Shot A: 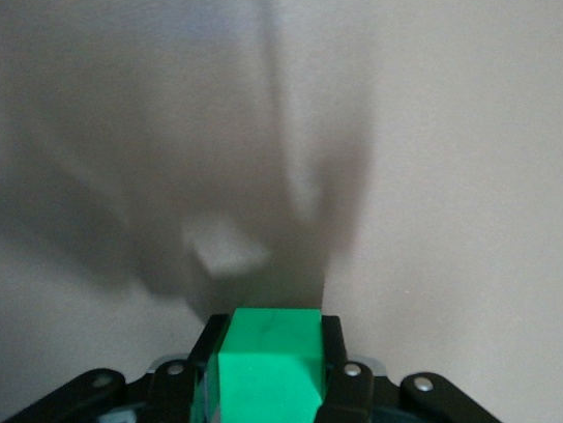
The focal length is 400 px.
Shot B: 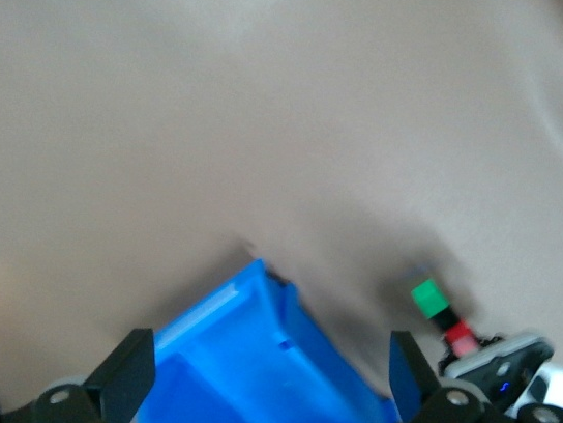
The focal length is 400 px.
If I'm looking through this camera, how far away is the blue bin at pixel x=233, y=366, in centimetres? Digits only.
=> 64.4
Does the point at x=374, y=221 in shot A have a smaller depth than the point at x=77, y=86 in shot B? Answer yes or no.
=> Yes.
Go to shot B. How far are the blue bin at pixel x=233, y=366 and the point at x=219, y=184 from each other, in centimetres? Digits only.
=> 29.5
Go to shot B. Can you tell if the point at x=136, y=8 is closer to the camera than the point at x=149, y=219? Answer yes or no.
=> Yes.
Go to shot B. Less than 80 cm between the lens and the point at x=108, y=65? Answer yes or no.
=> Yes.
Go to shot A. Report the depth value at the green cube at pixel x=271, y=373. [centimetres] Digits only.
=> 12.4
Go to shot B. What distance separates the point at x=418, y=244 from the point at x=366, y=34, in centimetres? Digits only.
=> 29.6
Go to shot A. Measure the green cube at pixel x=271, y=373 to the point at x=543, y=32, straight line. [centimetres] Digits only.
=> 14.3
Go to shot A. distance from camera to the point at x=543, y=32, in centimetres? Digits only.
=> 12.9
